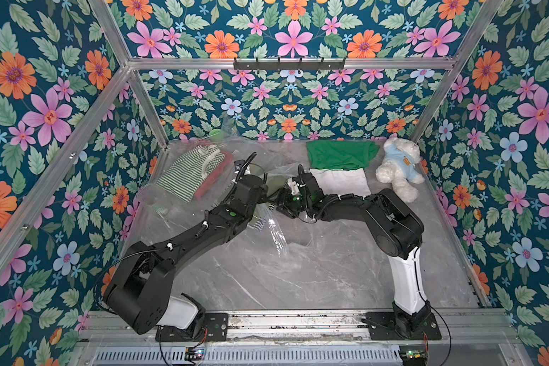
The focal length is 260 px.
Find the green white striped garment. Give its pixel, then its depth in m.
(180, 178), 1.040 m
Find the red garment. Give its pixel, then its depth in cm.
(199, 189), 101.3 cm
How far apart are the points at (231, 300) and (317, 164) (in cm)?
59.9
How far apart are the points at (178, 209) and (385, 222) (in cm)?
74.9
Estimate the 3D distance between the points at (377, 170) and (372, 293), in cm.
42.4
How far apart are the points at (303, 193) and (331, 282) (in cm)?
29.9
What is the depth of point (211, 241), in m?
0.555
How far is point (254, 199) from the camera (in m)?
0.679
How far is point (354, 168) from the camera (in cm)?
110.8
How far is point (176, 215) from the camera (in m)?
0.990
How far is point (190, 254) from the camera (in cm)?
50.1
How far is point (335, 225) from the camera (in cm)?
95.7
